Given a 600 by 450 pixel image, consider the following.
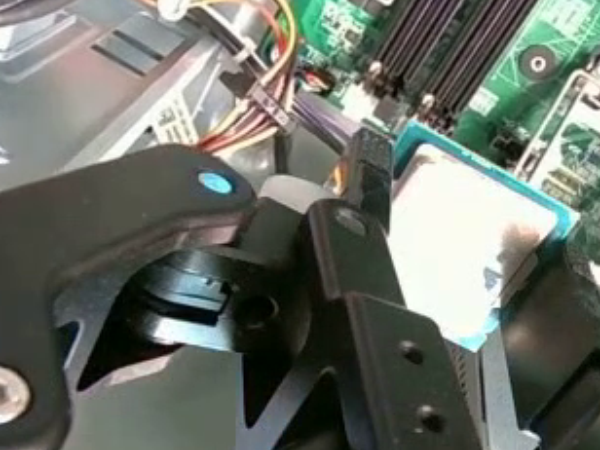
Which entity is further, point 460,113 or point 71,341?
point 460,113

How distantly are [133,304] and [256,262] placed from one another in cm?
1.8

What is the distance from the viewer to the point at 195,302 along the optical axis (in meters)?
0.11

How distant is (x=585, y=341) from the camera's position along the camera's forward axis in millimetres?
124

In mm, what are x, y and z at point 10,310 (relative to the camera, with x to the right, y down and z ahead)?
(-27, 8, 78)

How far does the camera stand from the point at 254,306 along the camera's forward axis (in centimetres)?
11.5

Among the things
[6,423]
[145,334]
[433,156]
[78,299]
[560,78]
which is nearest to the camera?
[6,423]

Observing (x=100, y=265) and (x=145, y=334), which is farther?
(x=145, y=334)

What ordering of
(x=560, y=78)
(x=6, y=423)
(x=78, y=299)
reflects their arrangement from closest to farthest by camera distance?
(x=6, y=423)
(x=78, y=299)
(x=560, y=78)

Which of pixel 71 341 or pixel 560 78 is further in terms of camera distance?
pixel 560 78

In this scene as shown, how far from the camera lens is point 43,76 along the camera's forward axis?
0.20 m

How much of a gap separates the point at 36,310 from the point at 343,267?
0.134ft

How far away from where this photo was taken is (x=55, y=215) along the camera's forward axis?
9.4 centimetres

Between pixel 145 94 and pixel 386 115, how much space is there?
0.09 metres

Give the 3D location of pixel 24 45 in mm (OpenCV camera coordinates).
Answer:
(-66, -43, 204)

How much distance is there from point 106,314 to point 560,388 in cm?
7.2

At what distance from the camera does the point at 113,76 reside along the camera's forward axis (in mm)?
214

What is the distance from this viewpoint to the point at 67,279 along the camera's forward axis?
0.09 metres

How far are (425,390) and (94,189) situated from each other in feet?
0.16

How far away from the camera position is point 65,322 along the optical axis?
0.09m

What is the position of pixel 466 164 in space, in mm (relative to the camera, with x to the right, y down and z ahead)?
(34, -12, 154)

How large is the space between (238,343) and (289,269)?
0.55 inches

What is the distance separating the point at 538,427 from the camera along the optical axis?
120 mm
